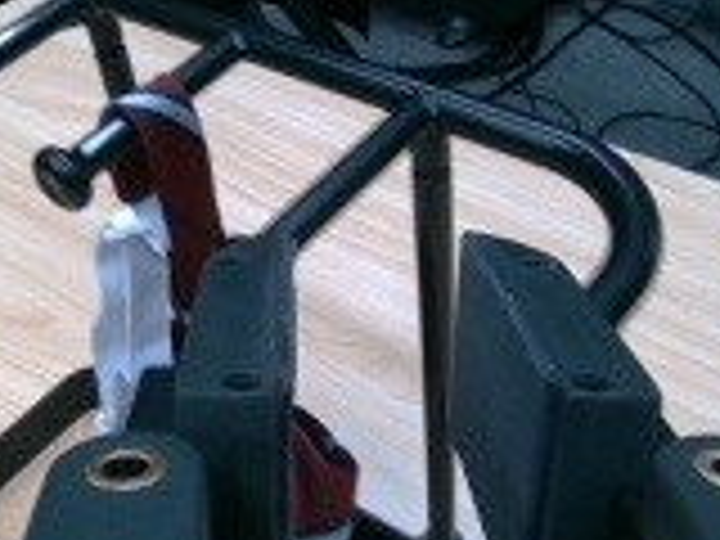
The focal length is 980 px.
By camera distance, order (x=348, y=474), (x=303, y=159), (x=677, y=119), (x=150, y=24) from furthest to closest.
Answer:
(x=677, y=119)
(x=303, y=159)
(x=150, y=24)
(x=348, y=474)

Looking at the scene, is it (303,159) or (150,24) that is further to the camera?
(303,159)

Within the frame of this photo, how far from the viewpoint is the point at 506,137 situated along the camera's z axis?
0.551ft

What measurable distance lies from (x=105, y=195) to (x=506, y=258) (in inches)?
15.58

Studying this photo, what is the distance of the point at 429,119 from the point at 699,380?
237mm

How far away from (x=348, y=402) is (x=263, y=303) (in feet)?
0.927

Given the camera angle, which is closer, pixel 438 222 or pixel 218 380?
pixel 218 380

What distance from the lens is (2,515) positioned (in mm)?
323

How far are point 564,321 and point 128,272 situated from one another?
14.4 cm

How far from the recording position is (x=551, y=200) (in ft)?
1.480

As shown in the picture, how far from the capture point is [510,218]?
442 millimetres

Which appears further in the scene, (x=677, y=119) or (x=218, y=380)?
(x=677, y=119)

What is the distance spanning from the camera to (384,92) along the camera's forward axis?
0.583 feet

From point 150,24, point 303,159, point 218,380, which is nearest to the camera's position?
point 218,380

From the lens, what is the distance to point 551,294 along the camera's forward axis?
3.62 inches

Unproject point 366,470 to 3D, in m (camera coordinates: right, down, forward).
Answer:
(0.002, 0.071, 0.346)

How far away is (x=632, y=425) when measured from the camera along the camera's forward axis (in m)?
0.076

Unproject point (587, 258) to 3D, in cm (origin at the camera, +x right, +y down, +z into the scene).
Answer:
(9.5, -0.5, 42.0)

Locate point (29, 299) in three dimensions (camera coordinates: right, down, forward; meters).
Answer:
(-0.144, 0.013, 0.418)

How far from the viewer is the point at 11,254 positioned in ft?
1.444

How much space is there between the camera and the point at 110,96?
0.764 ft

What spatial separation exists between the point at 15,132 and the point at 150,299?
0.332 m

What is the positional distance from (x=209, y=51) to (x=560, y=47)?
1.664 metres
